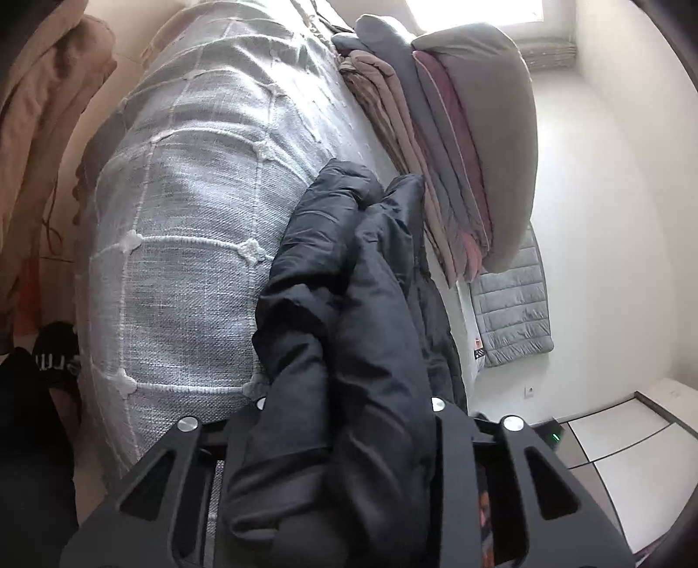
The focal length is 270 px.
* **farthest of the spot at pixel column 574, row 292 and the bed at column 188, row 227:** the spot at pixel column 574, row 292
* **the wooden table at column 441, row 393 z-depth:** wooden table not visible
* **the spot at pixel column 569, row 308 depth value:** 160.4 cm
